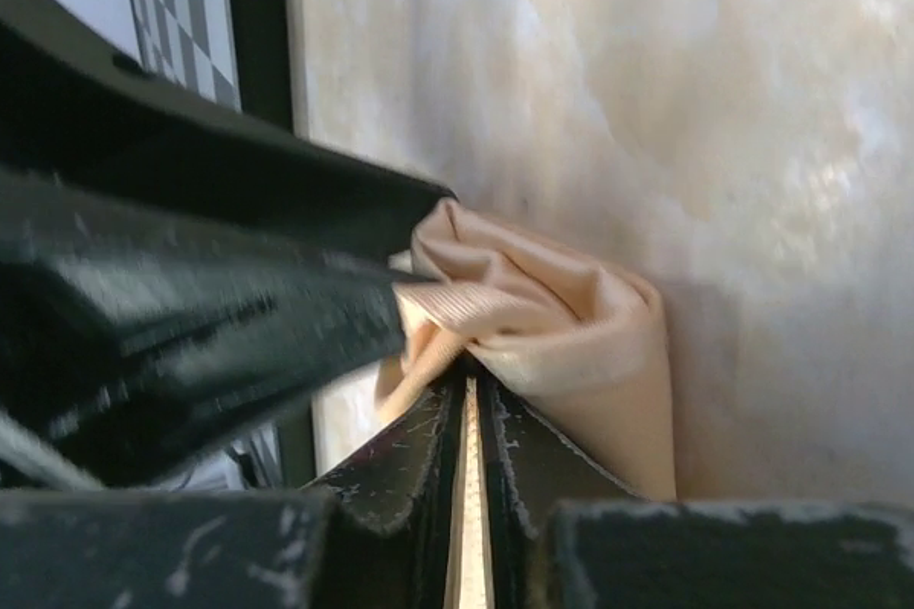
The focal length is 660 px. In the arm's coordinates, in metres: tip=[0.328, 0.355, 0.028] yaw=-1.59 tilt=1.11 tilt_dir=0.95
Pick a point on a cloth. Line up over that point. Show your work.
Cloth: at (536, 307)
Spot straight below the gripper: (472, 365)
Offset right in the image ≈ 0.029 m
Offset up in the image ≈ 0.025 m
Image right, in the arm's axes = (cos(yaw), sin(yaw)) = (cos(-1.59), sin(-1.59)) = (-0.019, -1.000)
Image up, in the arm's axes = (-sin(yaw), cos(yaw)) = (1.000, -0.019)
Move = offset right · image right + offset up · image up = 0.029 · (-0.019, -1.000) + 0.025 · (1.000, -0.019) = (0.024, -0.029) m
Target = tip + move = (0.328, 0.355) + (0.024, -0.029) = (0.352, 0.326) m
Distance to move = √(0.024² + (-0.029)²) = 0.038 m
Lined up before moving (within 0.02 m)? 0.038 ≥ 0.02, so no
